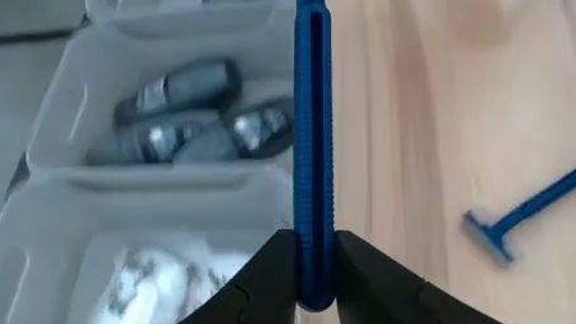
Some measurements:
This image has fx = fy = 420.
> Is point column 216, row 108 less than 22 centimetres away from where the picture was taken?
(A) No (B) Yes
A
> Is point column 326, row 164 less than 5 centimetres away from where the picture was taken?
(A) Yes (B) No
B
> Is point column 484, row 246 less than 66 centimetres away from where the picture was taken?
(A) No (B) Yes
B
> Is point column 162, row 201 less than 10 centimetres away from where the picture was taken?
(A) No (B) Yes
A
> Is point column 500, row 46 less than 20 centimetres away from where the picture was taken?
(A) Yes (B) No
B
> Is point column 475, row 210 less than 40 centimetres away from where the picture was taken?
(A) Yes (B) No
A
